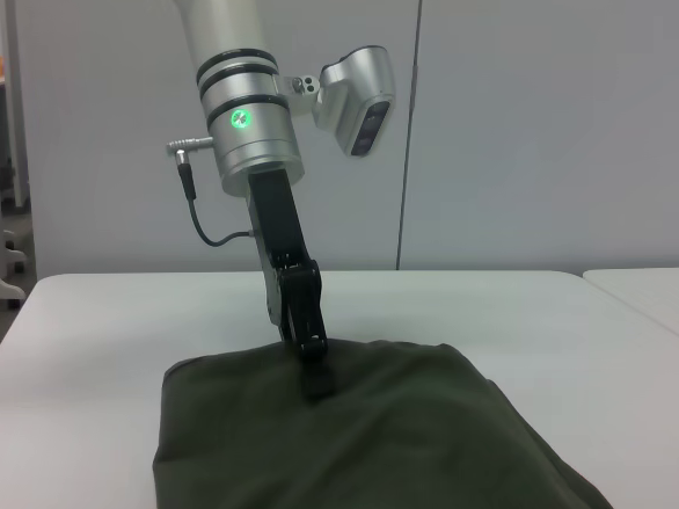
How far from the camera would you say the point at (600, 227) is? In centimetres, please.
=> Approx. 84.9 cm
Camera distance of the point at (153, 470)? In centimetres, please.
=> Approx. 38.2 cm
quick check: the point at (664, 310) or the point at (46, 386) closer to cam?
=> The point at (46, 386)
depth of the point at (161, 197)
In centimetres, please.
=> Approx. 74.3 cm
